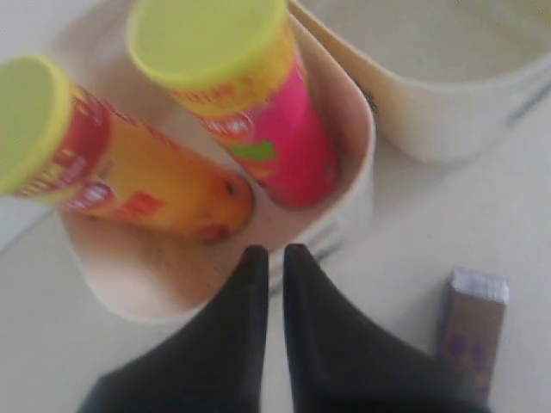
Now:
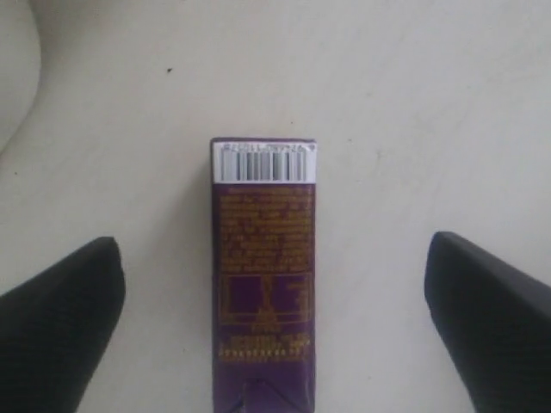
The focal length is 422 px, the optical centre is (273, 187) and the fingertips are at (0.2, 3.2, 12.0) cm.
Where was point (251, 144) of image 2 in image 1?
[475, 274]
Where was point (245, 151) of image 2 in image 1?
[471, 277]
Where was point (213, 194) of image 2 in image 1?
[450, 292]
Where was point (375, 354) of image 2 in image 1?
out of view
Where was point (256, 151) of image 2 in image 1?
[477, 278]
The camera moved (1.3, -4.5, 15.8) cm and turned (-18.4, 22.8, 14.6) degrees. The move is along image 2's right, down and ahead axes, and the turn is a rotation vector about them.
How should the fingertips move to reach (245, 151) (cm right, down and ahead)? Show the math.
Match in image 1: (471, 277)
Lens distortion: too large to triangulate
Depth by eye ≈ 12.0 cm
Right of the camera = (x − centre x) × depth ÷ focal length = (245 − 273) × 12.0 ÷ 422 = -0.8 cm
Down from the camera = (y − centre y) × depth ÷ focal length = (151 − 187) × 12.0 ÷ 422 = -1.0 cm
From the fingertips = (right, down, depth) − fingertips = (-0.8, -1.0, 12.0) − (0.2, 3.2, 12.0) = (-1.0, -4.2, 0.0) cm
Between the fingers? no
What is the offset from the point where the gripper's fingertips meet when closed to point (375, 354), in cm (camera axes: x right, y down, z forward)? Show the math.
Match in image 1: out of view, so can't triangulate
Depth by eye ≈ 18.4 cm
Right of the camera = (x − centre x) × depth ÷ focal length = (375 − 273) × 18.4 ÷ 422 = 4.4 cm
Down from the camera = (y − centre y) × depth ÷ focal length = (354 − 187) × 18.4 ÷ 422 = 7.3 cm
From the fingertips = (right, down, depth) − fingertips = (4.4, 7.3, 18.4) − (0.2, 3.2, 12.0) = (4.2, 4.1, 6.4) cm
Between the fingers? no
